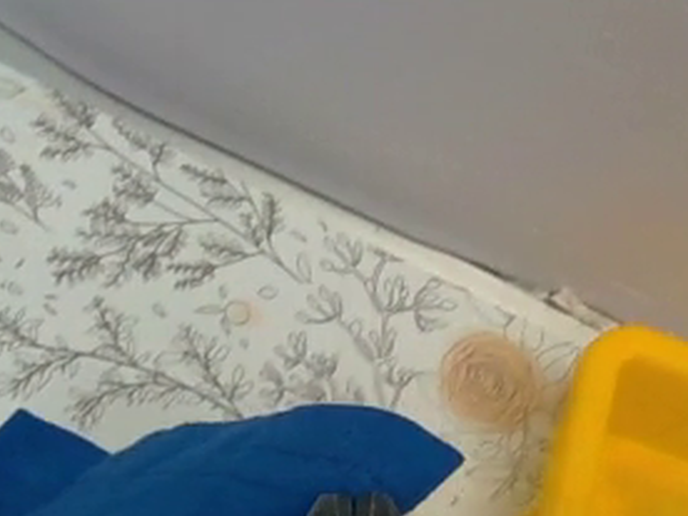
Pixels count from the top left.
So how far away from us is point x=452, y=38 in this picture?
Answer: around 31.0 centimeters
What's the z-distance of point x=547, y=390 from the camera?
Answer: around 36.7 centimeters
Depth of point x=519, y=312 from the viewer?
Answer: around 37.9 centimeters
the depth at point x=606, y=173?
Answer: around 32.7 centimeters
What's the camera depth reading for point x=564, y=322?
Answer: around 38.2 centimeters
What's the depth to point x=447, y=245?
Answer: around 39.1 centimeters
